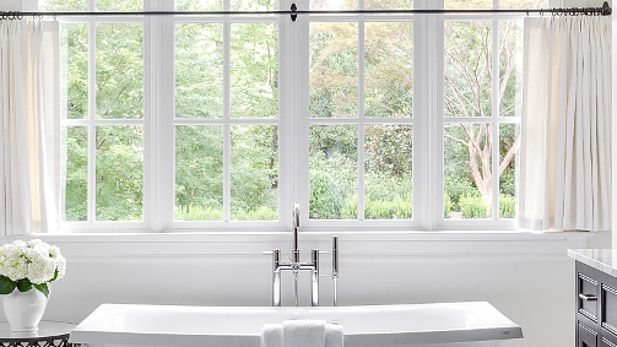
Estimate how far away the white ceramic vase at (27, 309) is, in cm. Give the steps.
Endpoints: (33, 288), (33, 336)
Real size ≈ 20.6 cm
Size in pixels = 336 - 288 = 48 px
Focal length ≈ 1060 px
Distance = focal length · real size / size in pixels = 1060 · 20.6 / 48 = 454.9 cm
